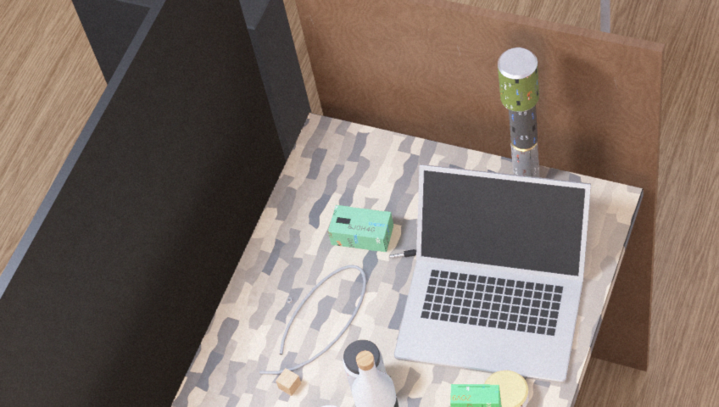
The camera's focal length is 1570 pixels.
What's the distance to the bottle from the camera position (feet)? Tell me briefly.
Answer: The distance between the lens and the bottle is 9.0 ft.
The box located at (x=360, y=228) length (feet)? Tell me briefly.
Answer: End to end, the box located at (x=360, y=228) spans about 0.4 ft.
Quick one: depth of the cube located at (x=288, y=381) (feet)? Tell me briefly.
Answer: The cube located at (x=288, y=381) is at a depth of 9.8 ft.
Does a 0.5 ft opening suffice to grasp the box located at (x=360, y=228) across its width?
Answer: Yes.
